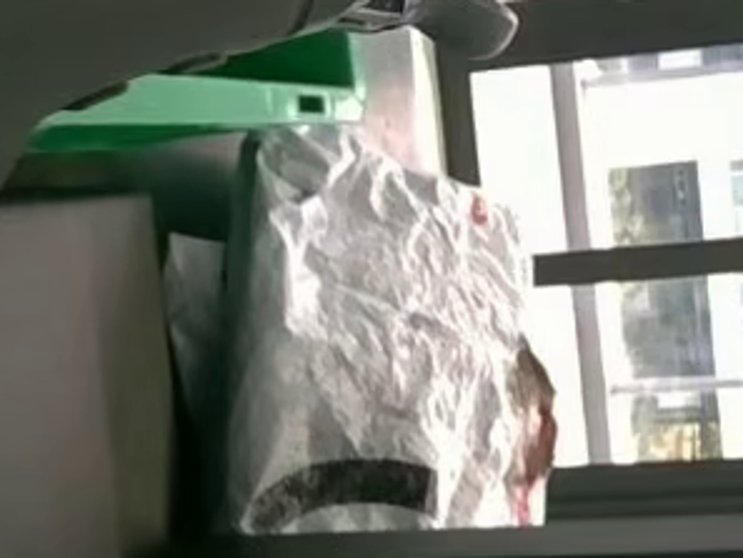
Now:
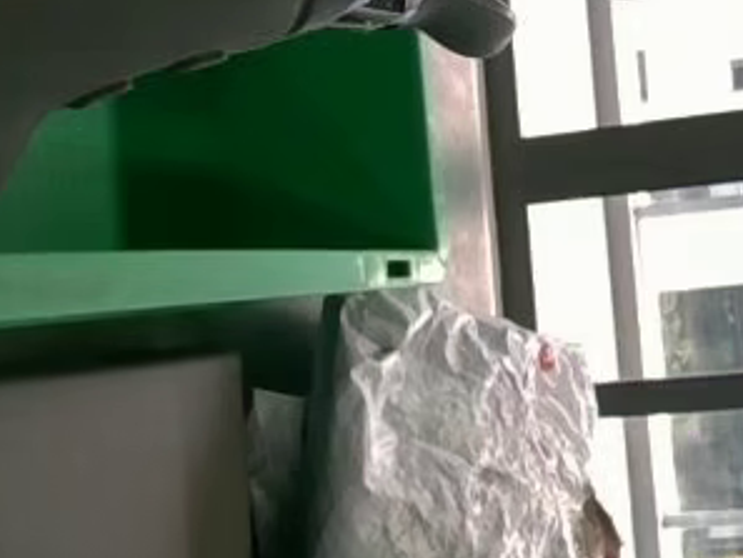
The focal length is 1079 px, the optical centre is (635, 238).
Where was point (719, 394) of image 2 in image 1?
[664, 262]
